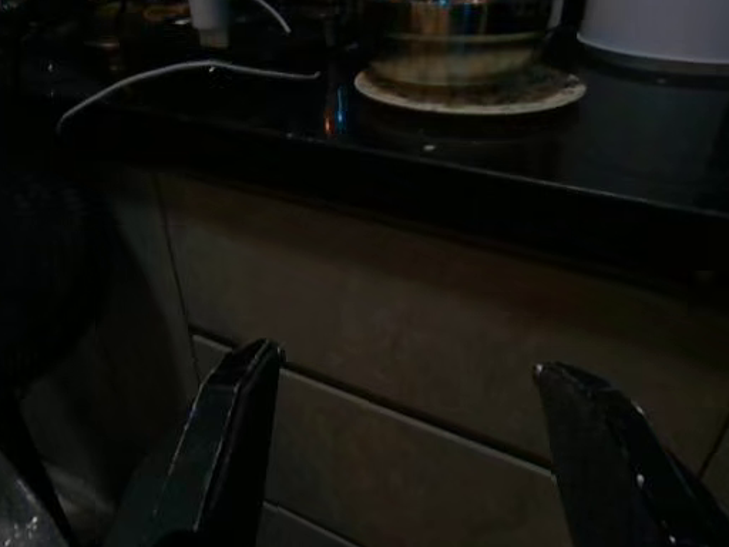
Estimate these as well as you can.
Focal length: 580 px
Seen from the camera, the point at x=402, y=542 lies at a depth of 23.3 inches.
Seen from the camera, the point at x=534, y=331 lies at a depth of 15.5 inches.
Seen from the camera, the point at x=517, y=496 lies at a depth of 18.8 inches.
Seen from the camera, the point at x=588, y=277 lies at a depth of 14.0 inches.
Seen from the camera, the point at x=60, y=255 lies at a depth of 21.4 inches.
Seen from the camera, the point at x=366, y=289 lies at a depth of 17.9 inches.
